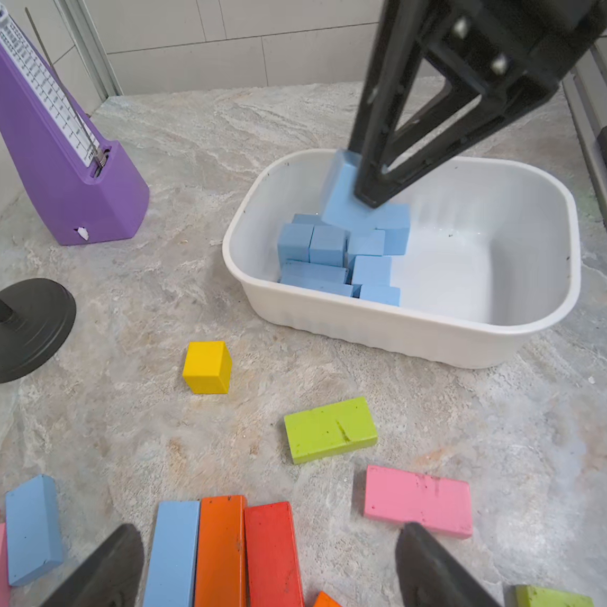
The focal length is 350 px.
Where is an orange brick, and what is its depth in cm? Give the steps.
Position in the image: (219, 596)
Opposite edges: (197, 556), (245, 556)
Size in the image = 245 - 197 = 48 px
Physical size ≈ 2.9 cm
Distance from the camera = focal length × physical size / size in the image = 350 × 2.9 / 48 = 21.1 cm
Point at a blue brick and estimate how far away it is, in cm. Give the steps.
Position in the image: (33, 510)
Opposite edges: (6, 531), (59, 529)
Size in the image = √((59 - 6)² + (531 - 529)²) = 53 px
Physical size ≈ 3.4 cm
Distance from the camera = focal length × physical size / size in the image = 350 × 3.4 / 53 = 22.5 cm
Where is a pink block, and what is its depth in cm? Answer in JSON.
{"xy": [407, 497], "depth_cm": 21.2}
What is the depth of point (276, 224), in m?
0.356
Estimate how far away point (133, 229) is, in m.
0.408
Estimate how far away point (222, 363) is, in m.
0.268
